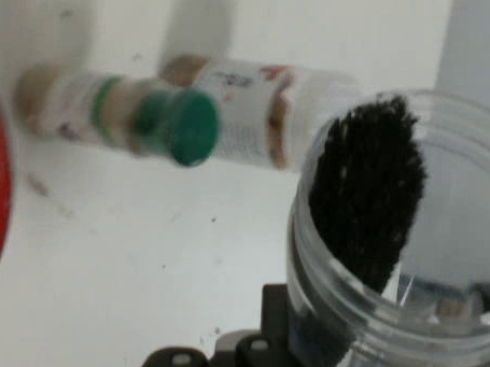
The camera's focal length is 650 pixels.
Operator: Knock the spice jar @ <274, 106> into the green cap @ <176, 122>: which way does the green cap @ <176, 122> go on camera, left or right?
A: left B: right
Robot: A
Operator: If the green cap @ <176, 122> stays put and the spice jar is nudged sideways toward it, is the spice jar nudged right or left?
A: left B: right
Robot: A
